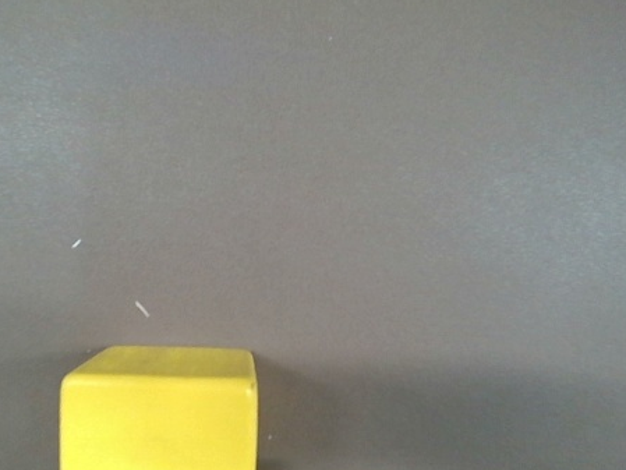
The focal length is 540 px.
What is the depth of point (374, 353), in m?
0.181
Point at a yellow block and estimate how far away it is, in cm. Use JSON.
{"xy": [158, 419], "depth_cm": 13.5}
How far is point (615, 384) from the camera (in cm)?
18.3
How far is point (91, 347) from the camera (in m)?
0.181
